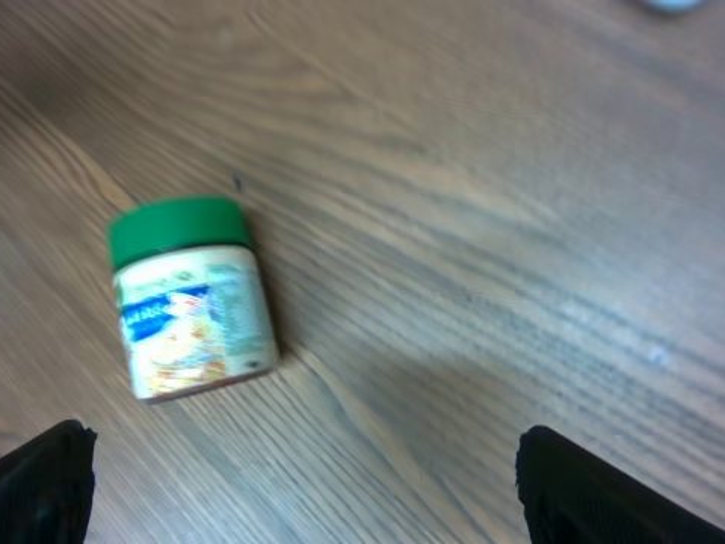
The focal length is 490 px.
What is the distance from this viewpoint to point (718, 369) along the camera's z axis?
8.54 inches

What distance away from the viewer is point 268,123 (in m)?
0.27

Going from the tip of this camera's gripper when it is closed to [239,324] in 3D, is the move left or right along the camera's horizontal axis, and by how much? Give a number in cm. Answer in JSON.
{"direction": "left", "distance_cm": 4.5}

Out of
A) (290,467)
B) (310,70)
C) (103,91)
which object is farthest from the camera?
(103,91)

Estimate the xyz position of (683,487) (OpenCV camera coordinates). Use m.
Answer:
(0.132, 0.089, 0.214)

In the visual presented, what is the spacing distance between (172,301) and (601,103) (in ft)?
0.70

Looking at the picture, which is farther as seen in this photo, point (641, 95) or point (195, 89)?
point (195, 89)

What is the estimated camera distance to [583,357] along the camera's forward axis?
8.94 inches

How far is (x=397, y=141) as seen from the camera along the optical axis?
255 mm

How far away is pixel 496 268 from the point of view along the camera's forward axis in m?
0.24

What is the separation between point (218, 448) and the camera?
0.26 metres

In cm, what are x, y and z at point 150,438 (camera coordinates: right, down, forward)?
(-11.9, 9.4, 26.5)

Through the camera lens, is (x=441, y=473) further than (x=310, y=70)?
No

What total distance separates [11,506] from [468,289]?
203 millimetres

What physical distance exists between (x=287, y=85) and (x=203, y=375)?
166 millimetres

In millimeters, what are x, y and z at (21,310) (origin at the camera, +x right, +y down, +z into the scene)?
(-217, 25, 292)

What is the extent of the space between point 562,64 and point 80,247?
11.28 inches

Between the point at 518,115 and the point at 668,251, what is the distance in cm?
9.0

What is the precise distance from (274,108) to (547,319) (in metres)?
0.18

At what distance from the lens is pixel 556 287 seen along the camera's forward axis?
0.763 ft

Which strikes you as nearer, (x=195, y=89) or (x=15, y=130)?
(x=195, y=89)

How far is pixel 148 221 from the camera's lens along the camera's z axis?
0.681 feet

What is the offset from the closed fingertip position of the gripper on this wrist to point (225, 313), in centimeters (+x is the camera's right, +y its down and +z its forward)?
(-5.1, -1.6, 11.5)

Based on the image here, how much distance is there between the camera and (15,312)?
0.29m

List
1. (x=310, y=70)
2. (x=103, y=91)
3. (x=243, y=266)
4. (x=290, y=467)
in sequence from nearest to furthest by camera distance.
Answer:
(x=243, y=266), (x=290, y=467), (x=310, y=70), (x=103, y=91)

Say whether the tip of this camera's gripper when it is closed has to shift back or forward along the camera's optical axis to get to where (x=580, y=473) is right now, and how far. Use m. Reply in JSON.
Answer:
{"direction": "back", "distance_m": 0.018}

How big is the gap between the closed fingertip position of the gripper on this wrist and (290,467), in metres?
0.17
